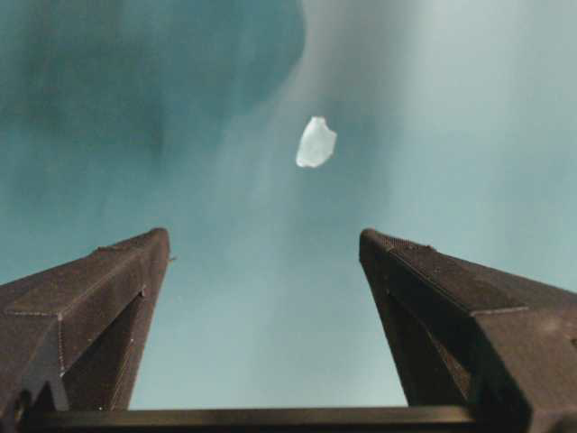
- What is the real-world size of the small pale scrap at x=315, y=142 at its longest? Answer in centimeters. Use a full sentence.
- Based on the photo, the length of the small pale scrap at x=315, y=142 is estimated at 1.8cm.
- How wide is the small pale scrap at x=315, y=142 where the fingers would close on it? Answer in centimeters. Use a full sentence.
- Measured across, the small pale scrap at x=315, y=142 comes to 1.2cm.
